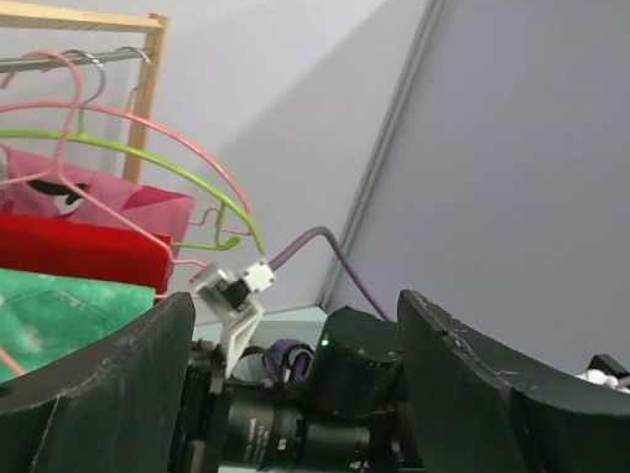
camera depth of the spot at pixel 245,192:
99.8 centimeters
camera depth of the spot at pixel 520,150:
95.3 centimeters
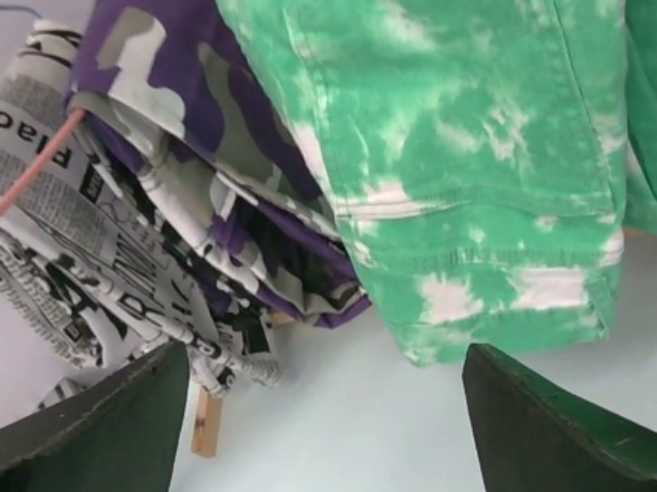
camera depth of the spot at pixel 470,22:
25.8 centimeters
camera depth of the spot at pixel 515,82:
26.5 centimeters
